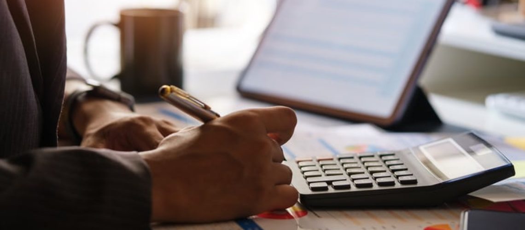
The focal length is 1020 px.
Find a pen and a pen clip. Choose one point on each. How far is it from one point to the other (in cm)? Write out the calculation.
Pen: pixel (187, 103), depth ≈ 76.1 cm
Pen clip: pixel (189, 98), depth ≈ 76.7 cm
Offset in the image plane ≈ 0.4 cm
Depth offset = 76.7 − 76.1 = 0.6 cm
Straight-line distance = √(offset in the image plane² + depth offset²) = √(0.4² + 0.6²) = 0.7 cm
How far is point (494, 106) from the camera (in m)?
1.091
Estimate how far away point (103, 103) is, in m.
0.976
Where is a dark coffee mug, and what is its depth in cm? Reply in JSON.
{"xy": [147, 50], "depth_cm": 108.2}
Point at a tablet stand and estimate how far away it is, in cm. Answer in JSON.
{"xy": [418, 116], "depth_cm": 103.8}
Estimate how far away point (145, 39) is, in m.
1.079
